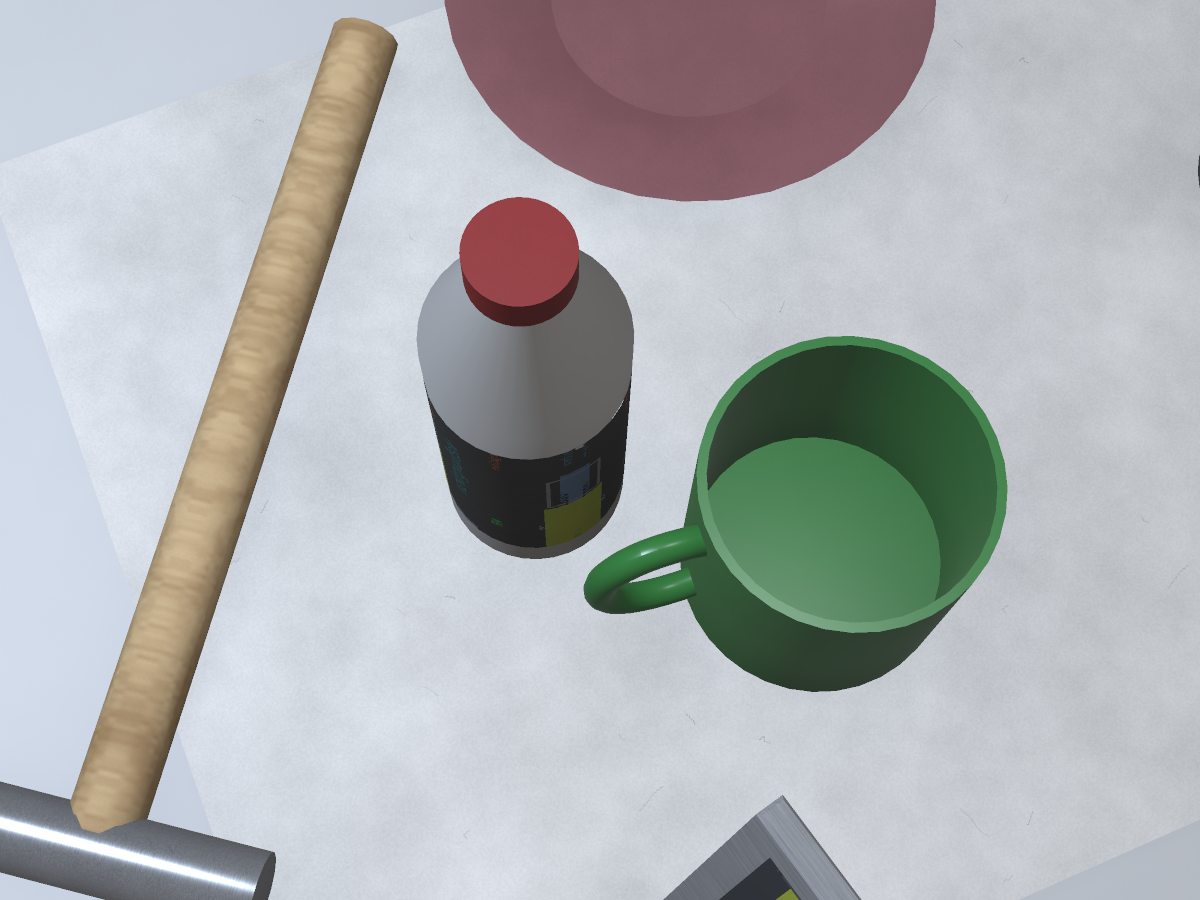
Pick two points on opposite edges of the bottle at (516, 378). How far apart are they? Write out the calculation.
Actual size ~ 5.8 cm
Edges: (423, 378), (631, 378)
Size in the image = 631 - 423 = 208 px
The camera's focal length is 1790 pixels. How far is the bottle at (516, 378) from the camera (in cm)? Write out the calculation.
Distance from the camera = focal length * actual size / size in the image = 1790 * 5.8 / 208 = 49.9 cm
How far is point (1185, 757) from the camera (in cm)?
59.3
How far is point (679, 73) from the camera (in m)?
0.667
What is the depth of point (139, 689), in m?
0.570
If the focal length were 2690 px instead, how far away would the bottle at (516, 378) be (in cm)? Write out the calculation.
Distance from the camera = focal length * actual size / size in the image = 2690 * 5.8 / 208 = 75.0 cm
